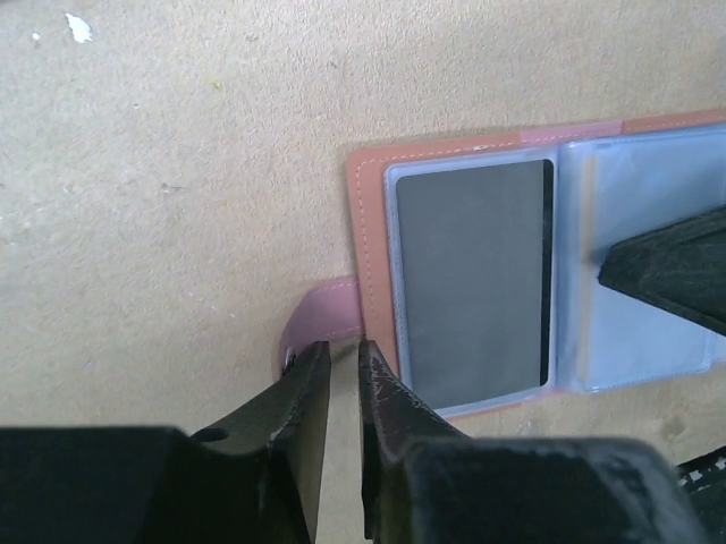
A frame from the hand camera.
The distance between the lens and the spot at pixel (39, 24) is 11.6 cm.
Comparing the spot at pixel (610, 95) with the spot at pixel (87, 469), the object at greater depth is the spot at pixel (610, 95).
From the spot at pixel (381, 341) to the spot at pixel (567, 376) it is 7.7 cm.
